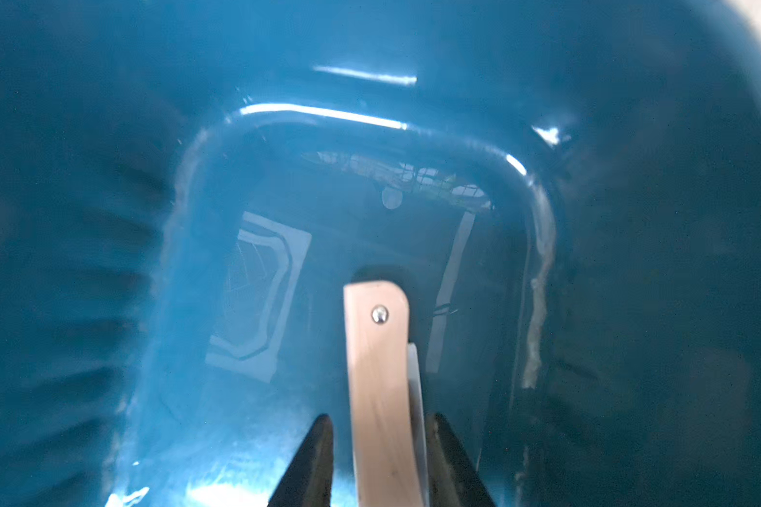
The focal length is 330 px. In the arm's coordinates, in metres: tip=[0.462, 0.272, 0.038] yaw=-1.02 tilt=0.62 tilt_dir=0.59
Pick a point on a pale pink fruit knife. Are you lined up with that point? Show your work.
Pale pink fruit knife: at (379, 386)
Spot straight below the gripper: (378, 435)
Error right in the picture ≈ 0.000 m
Error up in the picture ≈ 0.015 m
Picture right, in the arm's axes = (cos(yaw), sin(yaw)) = (cos(-1.02), sin(-1.02)) = (0.523, -0.852)
Picture up, in the arm's axes = (-sin(yaw), cos(yaw)) = (0.852, 0.523)
Move = error right * picture right + error up * picture up = 0.000 * (0.523, -0.852) + 0.015 * (0.852, 0.523) = (0.013, 0.008) m
Target = tip + move = (0.462, 0.272) + (0.013, 0.008) = (0.475, 0.280) m
Distance to move = sqrt(0.013^2 + 0.008^2) = 0.015 m
Lined up (within 0.02 m)? 0.015 < 0.02, so yes
